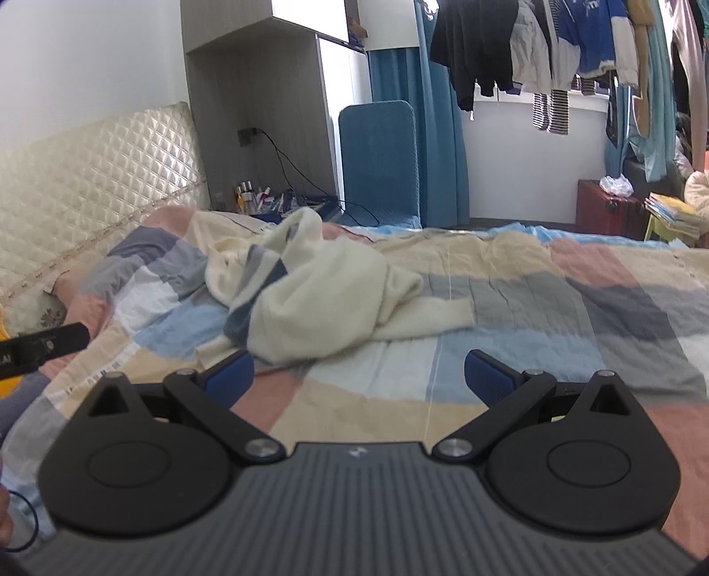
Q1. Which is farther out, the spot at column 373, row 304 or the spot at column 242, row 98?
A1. the spot at column 242, row 98

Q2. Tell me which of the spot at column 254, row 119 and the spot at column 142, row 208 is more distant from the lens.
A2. the spot at column 254, row 119

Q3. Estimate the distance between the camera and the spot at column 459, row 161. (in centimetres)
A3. 208 centimeters

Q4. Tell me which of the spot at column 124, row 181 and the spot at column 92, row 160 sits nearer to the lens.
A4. the spot at column 92, row 160

